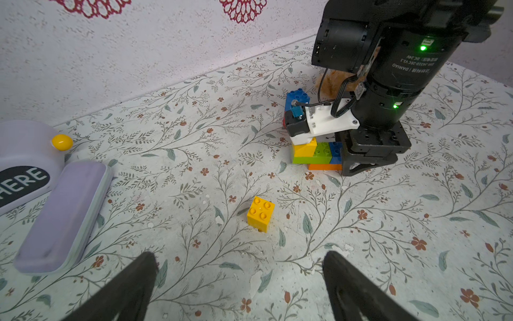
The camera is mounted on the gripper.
Question: Which of the image's two halves, left or right, should you print if you want the blue brick located at (335,146) out of the print?
Answer: Left.

Question: If objects in the photo were listed from top to bottom, which of the lime green brick located at (321,157) or the yellow brick located at (262,207) would come later?
Answer: The yellow brick.

Question: Suppose you tipped the photo onto its side so its top edge faced right. Which of the blue brick located at (335,146) or the yellow brick located at (262,207) would sit nearer the left edge?
Answer: The yellow brick.

Question: Is the strip of image to the left of the blue brick located at (335,146) wider than the strip to its right?
Answer: Yes.

